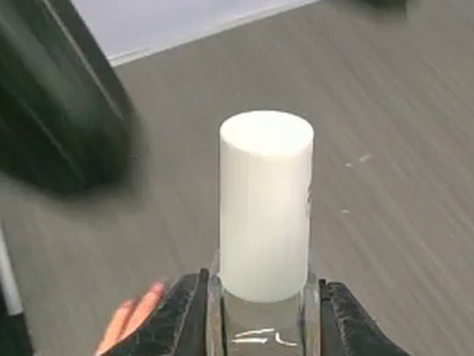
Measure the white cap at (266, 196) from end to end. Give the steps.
True size ≈ 3.3 cm
Edge pixels: (265, 301), (267, 112)
Apparent size = √((267 - 265)² + (301 - 112)²) = 189 px
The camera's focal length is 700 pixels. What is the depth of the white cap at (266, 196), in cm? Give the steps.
Distance = focal length · true size / apparent size = 700 · 3.3 / 189 = 12.2 cm
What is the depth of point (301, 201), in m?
0.12
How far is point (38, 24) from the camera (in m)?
0.06
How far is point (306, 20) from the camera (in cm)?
79.6
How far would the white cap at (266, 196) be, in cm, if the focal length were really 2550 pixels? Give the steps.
Distance = focal length · true size / apparent size = 2550 · 3.3 / 189 = 44.5 cm
